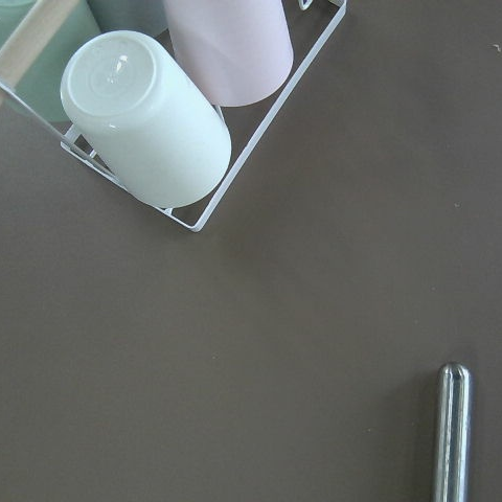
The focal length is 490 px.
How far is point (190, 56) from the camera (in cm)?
27.5
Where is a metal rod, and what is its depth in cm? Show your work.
Pixel: (454, 412)
Endpoints: (437, 431), (470, 433)
Size in pixels = √((470 − 437)² + (433 − 431)²) = 33 px
Actual size ≈ 2.3 cm
Depth = focal length × actual size ÷ size in pixels = 490 × 2.3 ÷ 33 = 34.2 cm
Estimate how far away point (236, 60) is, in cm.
27.5
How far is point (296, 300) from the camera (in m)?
0.37
